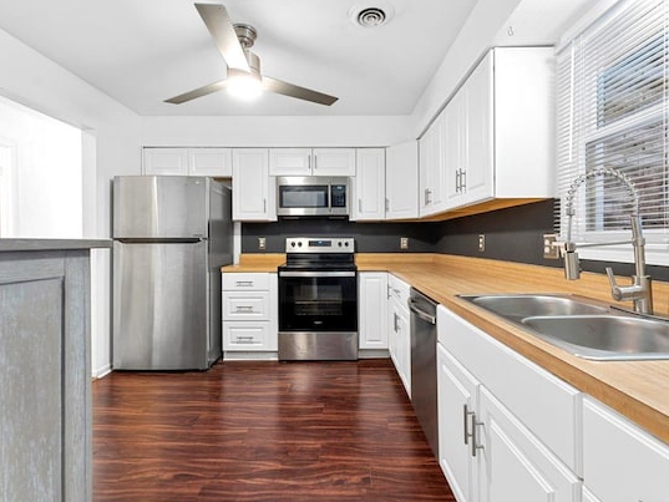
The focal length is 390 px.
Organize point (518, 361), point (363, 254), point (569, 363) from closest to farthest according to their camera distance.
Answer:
point (569, 363) → point (518, 361) → point (363, 254)

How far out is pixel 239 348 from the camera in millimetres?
3679

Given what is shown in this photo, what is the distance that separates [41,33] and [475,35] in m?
2.60

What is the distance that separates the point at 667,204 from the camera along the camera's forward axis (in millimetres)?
1234

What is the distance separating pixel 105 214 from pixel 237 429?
2211 millimetres

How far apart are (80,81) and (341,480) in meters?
3.40

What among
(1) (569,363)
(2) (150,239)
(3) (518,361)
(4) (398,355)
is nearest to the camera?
(1) (569,363)

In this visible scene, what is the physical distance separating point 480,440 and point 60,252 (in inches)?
49.2

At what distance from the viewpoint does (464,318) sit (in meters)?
1.41

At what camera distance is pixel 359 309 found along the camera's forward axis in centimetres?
360

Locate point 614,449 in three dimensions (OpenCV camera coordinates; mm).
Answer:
(457, 323, 614)

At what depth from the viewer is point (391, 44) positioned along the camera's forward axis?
2491 millimetres

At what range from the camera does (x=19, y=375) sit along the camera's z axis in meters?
0.73

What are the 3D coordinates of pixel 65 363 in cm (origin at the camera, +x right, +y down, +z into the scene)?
(-55, 23, 84)

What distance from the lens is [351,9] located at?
2122 millimetres

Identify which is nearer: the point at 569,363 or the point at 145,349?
the point at 569,363

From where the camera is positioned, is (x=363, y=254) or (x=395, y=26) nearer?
(x=395, y=26)

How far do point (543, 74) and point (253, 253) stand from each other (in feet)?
10.3

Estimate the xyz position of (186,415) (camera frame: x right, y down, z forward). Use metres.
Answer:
(-0.94, 1.05, 2.57)

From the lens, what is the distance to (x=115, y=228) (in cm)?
346

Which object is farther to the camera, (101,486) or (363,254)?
(363,254)

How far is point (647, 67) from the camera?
4.34 ft

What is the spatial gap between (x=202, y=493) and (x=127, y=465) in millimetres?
516
